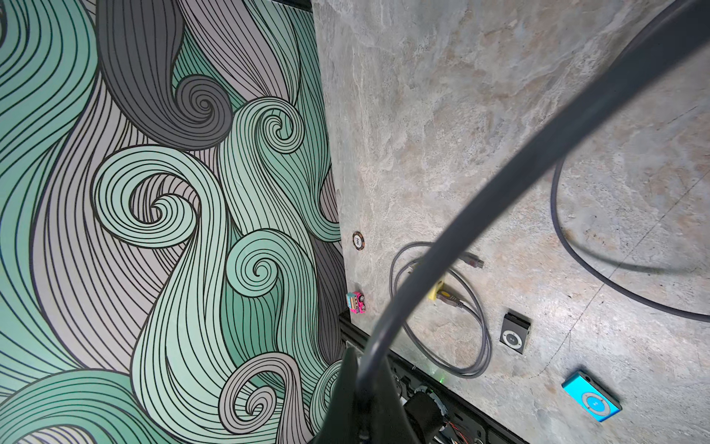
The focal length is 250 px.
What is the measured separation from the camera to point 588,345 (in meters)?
0.27

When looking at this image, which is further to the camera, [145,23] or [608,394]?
[145,23]

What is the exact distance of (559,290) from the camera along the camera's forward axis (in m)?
0.28

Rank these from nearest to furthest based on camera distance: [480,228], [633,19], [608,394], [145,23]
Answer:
[480,228], [633,19], [608,394], [145,23]

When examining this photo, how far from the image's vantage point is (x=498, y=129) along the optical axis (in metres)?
0.30

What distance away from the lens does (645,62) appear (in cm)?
4.2

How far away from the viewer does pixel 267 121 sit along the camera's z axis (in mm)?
524

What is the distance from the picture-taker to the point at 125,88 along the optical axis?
385 millimetres

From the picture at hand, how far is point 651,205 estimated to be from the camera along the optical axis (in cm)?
21.5

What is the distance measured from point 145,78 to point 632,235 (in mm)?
657

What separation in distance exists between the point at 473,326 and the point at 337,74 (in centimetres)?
49.1

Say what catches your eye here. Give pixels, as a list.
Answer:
- grey cable (506,176)

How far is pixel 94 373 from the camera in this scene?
388 millimetres

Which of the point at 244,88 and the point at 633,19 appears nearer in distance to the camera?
the point at 633,19

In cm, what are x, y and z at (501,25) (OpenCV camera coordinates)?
(15.5, -20.1, 27.6)

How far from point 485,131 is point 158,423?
689 mm

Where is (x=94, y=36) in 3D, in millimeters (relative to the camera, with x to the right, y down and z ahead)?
(-387, -246, 360)

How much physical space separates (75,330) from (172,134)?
313mm
